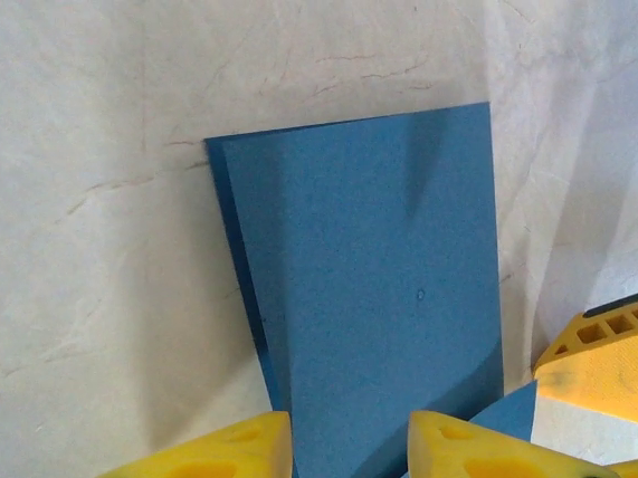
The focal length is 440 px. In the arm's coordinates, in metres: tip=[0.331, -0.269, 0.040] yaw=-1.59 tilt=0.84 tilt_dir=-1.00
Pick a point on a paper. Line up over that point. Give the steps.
Paper: at (373, 302)
Going straight down, the gripper lands at: (316, 421)
Offset right in the image ≈ 0.017 m
Offset up in the image ≈ 0.026 m
Image right, in the arm's axes = (cos(yaw), sin(yaw)) = (cos(-1.59), sin(-1.59)) = (-0.019, -1.000)
Image up, in the arm's axes = (-sin(yaw), cos(yaw)) = (1.000, -0.019)
Move = offset right × image right + offset up × image up = 0.017 × (-0.019, -1.000) + 0.026 × (1.000, -0.019) = (0.026, -0.017) m
Goal = tip + move = (0.331, -0.269) + (0.026, -0.017) = (0.357, -0.286) m
Distance to move = √(0.026² + (-0.017)²) = 0.031 m
Lined up to begin with (within 0.02 m)? 0.031 ≥ 0.02, so no
